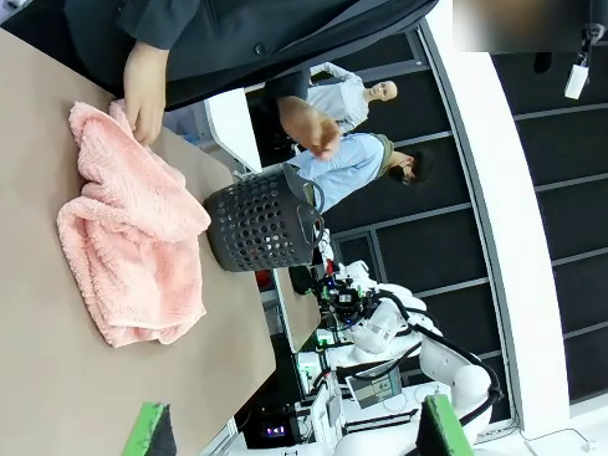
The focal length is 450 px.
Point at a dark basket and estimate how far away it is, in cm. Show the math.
Position in the image: (265, 218)
Opposite edges: (261, 173), (269, 269)
Size in the image = √((269 − 261)² + (269 − 173)²) = 96 px
Actual size ≈ 21.1 cm
Distance = focal length × actual size / size in the image = 450 × 21.1 / 96 = 98.9 cm
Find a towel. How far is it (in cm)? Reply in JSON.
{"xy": [129, 232], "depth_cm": 56.5}
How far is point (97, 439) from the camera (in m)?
0.448
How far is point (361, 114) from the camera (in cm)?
314.5
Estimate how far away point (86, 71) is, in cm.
60.4
